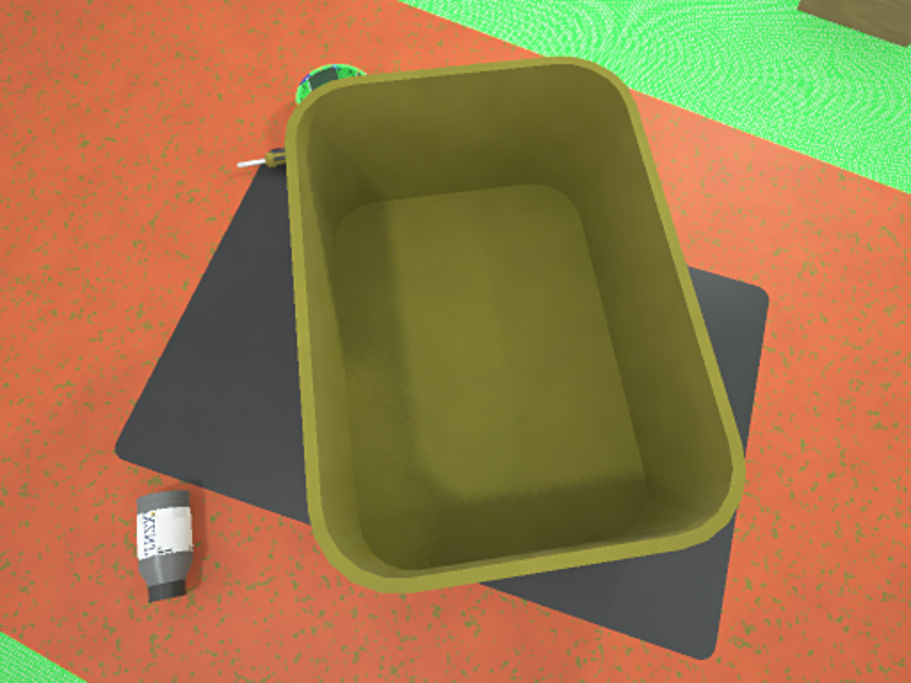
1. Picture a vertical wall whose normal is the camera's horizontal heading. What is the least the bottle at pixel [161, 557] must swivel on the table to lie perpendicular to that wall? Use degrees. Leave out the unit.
15
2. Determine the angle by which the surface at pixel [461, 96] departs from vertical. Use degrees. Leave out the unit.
0
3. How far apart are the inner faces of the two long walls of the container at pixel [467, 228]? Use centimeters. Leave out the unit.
27.7
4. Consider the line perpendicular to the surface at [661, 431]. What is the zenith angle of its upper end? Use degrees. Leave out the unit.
90
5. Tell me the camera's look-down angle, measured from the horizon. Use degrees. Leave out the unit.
70
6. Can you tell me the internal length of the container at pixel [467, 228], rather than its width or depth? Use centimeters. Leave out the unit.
39.3
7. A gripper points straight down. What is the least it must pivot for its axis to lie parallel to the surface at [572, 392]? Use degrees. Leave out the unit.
90
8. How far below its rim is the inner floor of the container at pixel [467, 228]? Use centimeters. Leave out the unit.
17.8
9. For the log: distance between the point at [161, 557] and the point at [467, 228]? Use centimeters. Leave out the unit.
43.6
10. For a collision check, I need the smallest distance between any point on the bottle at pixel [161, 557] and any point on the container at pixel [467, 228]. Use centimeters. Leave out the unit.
13.9
